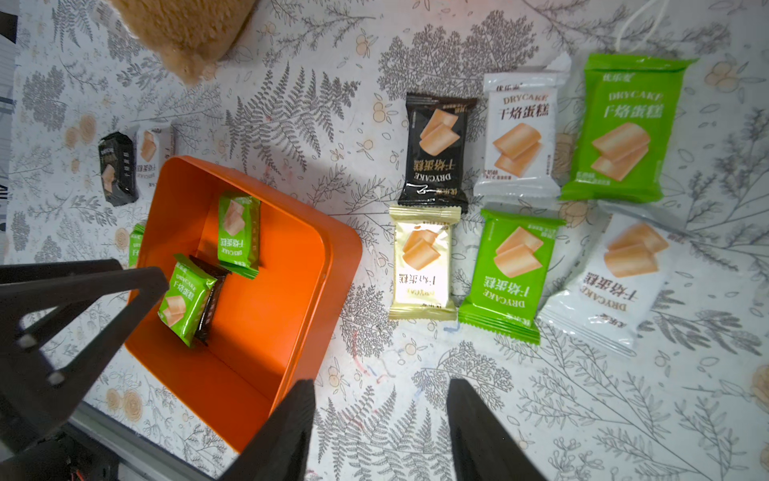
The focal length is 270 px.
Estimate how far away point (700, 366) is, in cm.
16.5
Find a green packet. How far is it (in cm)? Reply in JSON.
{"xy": [634, 84], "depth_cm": 16.2}
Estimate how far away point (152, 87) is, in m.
0.33
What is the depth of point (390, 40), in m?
0.23
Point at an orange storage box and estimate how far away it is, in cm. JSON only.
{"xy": [276, 316], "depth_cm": 26.9}
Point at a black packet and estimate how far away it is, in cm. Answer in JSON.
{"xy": [433, 172], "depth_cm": 20.1}
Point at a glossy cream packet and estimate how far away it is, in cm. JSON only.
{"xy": [423, 224], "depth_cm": 20.1}
